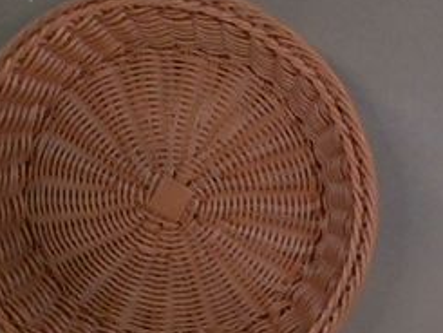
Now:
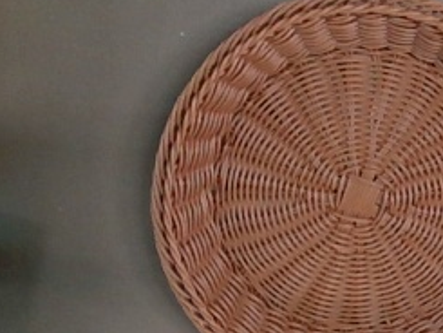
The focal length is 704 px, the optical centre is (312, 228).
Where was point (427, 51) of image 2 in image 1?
[262, 67]
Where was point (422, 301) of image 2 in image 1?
[218, 319]
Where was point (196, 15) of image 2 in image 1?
out of view
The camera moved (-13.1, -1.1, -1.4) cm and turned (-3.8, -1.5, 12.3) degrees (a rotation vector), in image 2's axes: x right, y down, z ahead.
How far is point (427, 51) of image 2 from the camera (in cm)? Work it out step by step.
In image 1: (262, 67)
Lens distortion: small
Corrected for the turn = (262, 67) rotated by (3.8, 1.5, -12.3) degrees = (241, 31)
Parallax in x = 241 - 427 = -186 px
Pixels from centre = 241 - 312 = -71 px
Depth = (focal length * move right - pixels from centre * move ahead) / parallax = (704 * (-13.1) - (-71) * (-1.4)) / (-186) = (-9222.4 - 99.4) / (-186) = -9321.8 / (-186) = 50.1 cm
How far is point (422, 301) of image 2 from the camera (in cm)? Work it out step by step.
In image 1: (218, 319)
Lens distortion: small
Corrected for the turn = (218, 319) rotated by (3.8, 1.5, -12.3) degrees = (254, 288)
Parallax in x = 254 - 422 = -168 px
Pixels from centre = 254 - 312 = -58 px
Depth = (focal length * move right - pixels from centre * move ahead) / parallax = (704 * (-13.1) - (-58) * (-1.4)) / (-168) = (-9222.4 - 81.2) / (-168) = -9303.6 / (-168) = 55.4 cm
